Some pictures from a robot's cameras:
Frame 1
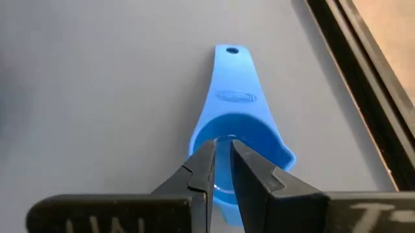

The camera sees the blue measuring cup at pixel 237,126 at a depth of 12 centimetres.
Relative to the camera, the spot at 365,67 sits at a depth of 16 centimetres.
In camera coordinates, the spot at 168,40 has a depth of 17 centimetres.
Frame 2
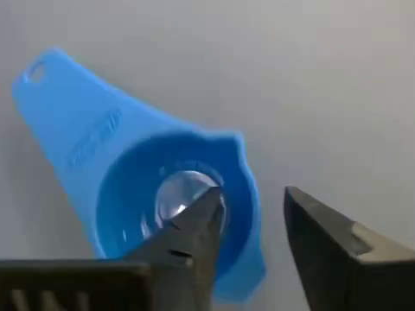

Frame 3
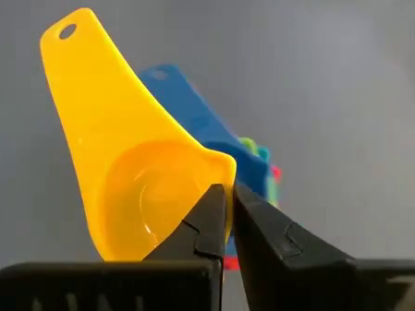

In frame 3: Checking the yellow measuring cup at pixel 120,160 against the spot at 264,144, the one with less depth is the yellow measuring cup at pixel 120,160.
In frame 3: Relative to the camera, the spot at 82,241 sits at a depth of 20 centimetres.
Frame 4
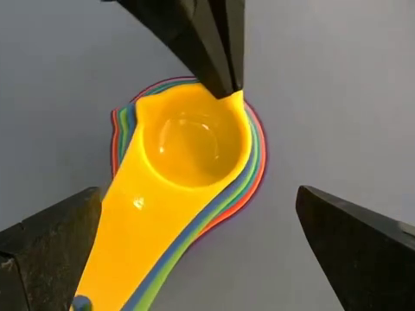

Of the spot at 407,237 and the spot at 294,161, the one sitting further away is the spot at 294,161.
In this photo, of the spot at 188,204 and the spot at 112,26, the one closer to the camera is the spot at 188,204.
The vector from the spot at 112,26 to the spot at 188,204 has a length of 17 centimetres.
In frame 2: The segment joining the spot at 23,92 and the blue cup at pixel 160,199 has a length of 7 centimetres.
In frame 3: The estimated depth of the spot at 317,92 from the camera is 29 centimetres.
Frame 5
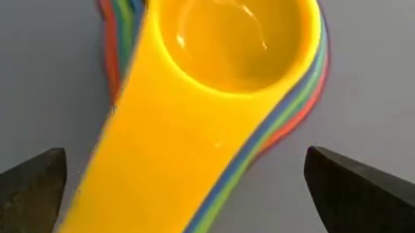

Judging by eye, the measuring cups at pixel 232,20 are 11 centimetres from the camera.
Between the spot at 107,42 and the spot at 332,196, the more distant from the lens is the spot at 107,42.
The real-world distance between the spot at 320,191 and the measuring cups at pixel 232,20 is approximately 6 centimetres.
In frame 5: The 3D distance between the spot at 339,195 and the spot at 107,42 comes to 13 centimetres.
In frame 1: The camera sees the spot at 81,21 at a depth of 17 centimetres.
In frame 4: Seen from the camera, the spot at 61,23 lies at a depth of 22 centimetres.
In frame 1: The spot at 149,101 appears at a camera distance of 15 centimetres.
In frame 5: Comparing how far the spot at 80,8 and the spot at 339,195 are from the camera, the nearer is the spot at 339,195.
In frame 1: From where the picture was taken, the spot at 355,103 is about 16 centimetres away.
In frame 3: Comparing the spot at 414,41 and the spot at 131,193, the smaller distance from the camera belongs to the spot at 131,193.
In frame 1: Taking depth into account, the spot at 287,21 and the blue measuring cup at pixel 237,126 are 12 centimetres apart.
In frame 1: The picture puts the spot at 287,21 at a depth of 18 centimetres.
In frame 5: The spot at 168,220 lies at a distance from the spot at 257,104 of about 4 centimetres.
